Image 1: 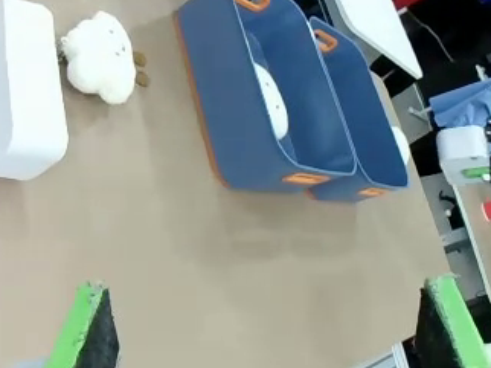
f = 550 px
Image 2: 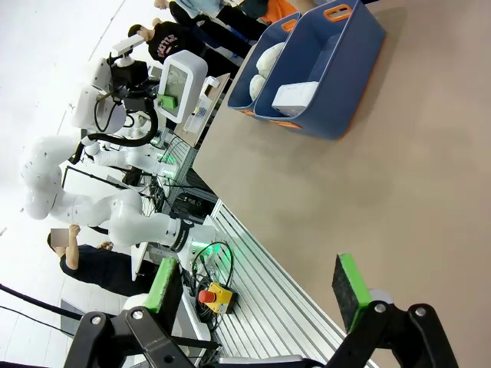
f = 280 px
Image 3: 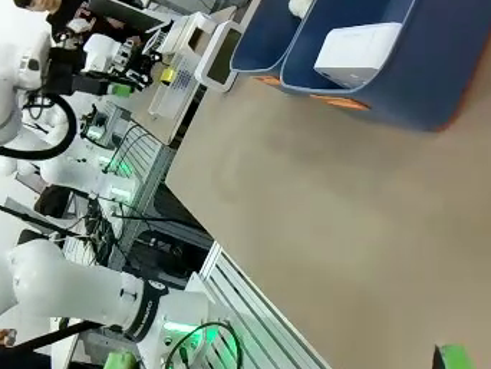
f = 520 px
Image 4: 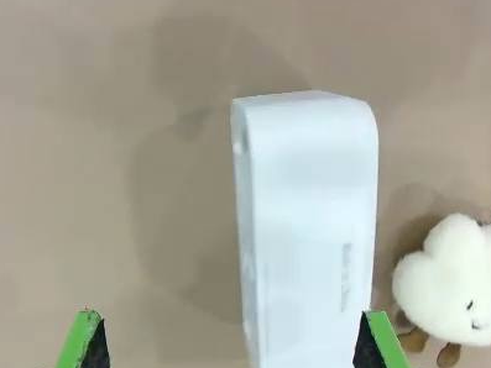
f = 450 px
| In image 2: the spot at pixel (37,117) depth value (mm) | 3900 |
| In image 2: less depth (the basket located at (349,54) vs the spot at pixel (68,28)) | basket located at (349,54) |
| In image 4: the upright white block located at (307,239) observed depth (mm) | 163 |
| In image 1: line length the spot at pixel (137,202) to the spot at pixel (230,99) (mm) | 169 |
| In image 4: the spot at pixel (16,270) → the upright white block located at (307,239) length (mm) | 164 |
